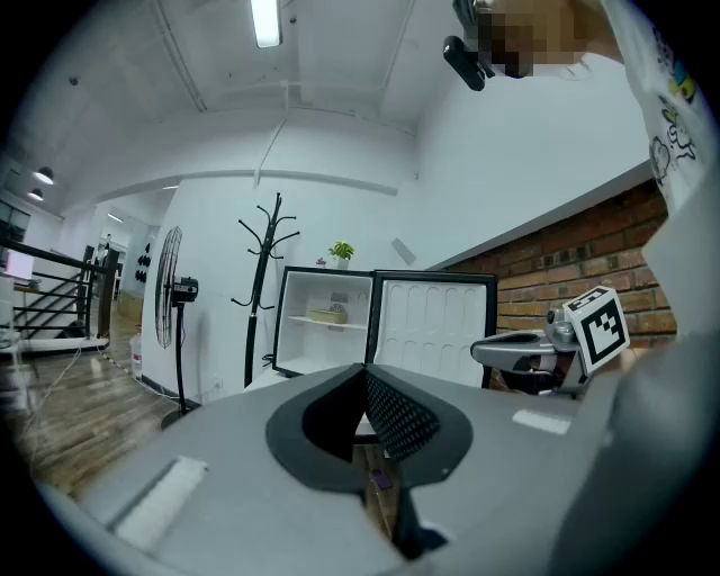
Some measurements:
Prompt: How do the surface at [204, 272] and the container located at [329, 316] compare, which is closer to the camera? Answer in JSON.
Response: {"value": "container located at [329, 316]"}

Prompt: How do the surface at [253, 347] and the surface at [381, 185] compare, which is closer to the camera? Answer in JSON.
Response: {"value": "surface at [253, 347]"}

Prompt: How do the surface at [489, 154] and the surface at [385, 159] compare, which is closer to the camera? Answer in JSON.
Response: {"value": "surface at [489, 154]"}

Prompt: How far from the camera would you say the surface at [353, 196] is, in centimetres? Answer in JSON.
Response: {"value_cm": 133.5}

